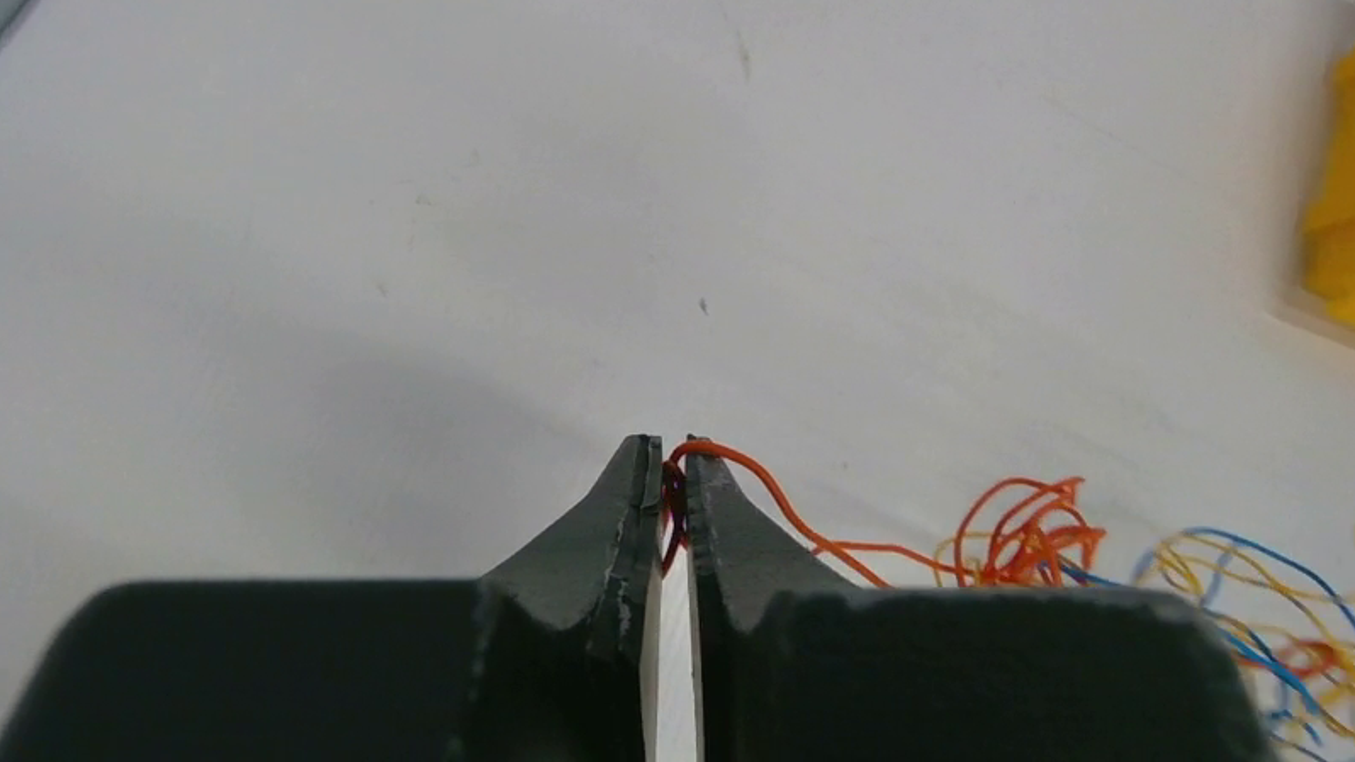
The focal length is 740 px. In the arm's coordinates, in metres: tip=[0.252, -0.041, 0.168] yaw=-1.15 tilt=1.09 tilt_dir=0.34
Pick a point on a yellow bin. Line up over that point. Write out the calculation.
Yellow bin: at (1350, 212)
Spot straight below the gripper: (619, 485)
Offset right in the image ≈ 0.328 m
Offset up in the image ≈ 0.126 m
Image right, in the arm's axes = (cos(yaw), sin(yaw)) = (cos(-1.15), sin(-1.15)) = (0.408, -0.913)
Image up, in the arm's axes = (-sin(yaw), cos(yaw)) = (0.913, 0.408)
Move = offset right × image right + offset up × image up = 0.328 × (0.408, -0.913) + 0.126 × (0.913, 0.408) = (0.249, -0.248) m
Goal = tip + move = (0.252, -0.041) + (0.249, -0.248) = (0.501, -0.289) m
Distance to move = √(0.249² + (-0.248)²) = 0.351 m
Lined up already (within 0.02 m)? 0.351 ≥ 0.02, so no
